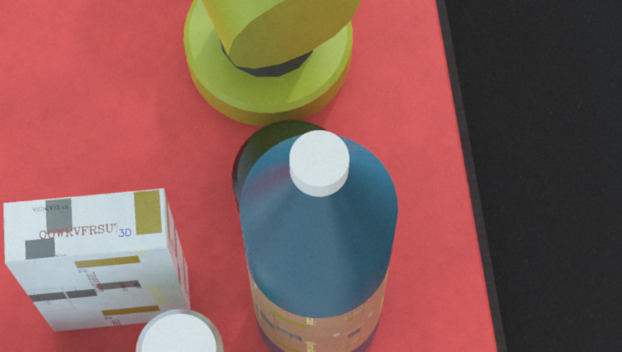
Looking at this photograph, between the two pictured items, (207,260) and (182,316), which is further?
(207,260)

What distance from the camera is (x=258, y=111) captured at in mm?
1047

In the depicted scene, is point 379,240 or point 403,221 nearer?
point 379,240

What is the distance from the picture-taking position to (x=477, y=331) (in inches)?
40.37

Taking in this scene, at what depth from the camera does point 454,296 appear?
40.70 inches

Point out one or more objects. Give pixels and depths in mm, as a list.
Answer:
- bottle (318, 243): 775 mm

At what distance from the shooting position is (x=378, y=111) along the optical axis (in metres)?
1.081

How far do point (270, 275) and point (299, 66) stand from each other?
27.3 cm

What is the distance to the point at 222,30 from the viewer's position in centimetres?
93.8

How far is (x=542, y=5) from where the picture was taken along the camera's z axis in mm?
1305

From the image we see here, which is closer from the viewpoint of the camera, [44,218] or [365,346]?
[44,218]

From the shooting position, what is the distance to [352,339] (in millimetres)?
949

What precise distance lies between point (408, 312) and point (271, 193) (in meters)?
0.282

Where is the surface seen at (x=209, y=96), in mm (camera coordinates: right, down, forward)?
(-74, -58, 1063)

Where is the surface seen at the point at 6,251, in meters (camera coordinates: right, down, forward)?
(-0.180, 0.044, 0.865)

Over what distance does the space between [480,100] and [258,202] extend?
0.947m

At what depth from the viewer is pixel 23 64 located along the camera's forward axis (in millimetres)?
1094

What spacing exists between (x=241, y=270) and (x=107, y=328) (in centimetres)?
10.3
